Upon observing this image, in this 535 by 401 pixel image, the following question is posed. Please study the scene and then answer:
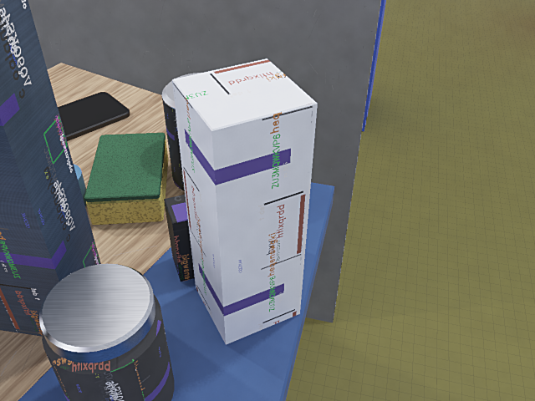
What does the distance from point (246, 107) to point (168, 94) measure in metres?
0.218

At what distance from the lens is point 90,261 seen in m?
0.430

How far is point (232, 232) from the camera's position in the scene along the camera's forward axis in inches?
13.99

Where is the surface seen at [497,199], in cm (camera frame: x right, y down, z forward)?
(68.7, -0.4, 160.1)

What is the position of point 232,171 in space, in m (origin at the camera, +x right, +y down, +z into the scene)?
(-0.021, -0.017, 0.323)

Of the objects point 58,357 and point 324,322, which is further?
point 324,322

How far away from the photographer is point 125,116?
0.681 m

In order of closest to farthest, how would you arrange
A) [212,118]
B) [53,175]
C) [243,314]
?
[212,118], [53,175], [243,314]

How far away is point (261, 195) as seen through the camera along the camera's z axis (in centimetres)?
34.7

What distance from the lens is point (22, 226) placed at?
0.350m

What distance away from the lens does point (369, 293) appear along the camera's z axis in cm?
132.1

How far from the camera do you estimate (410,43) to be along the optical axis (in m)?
2.420

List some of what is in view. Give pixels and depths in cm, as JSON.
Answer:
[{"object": "box", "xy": [247, 191], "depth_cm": 33.9}, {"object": "sponge", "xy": [128, 179], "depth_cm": 53.2}]

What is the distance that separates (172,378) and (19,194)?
16.7cm

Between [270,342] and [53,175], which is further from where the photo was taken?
[270,342]

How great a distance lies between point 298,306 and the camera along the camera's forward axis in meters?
0.446

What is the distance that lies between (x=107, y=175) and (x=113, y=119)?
158 mm

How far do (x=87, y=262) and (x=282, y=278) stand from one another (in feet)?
0.506
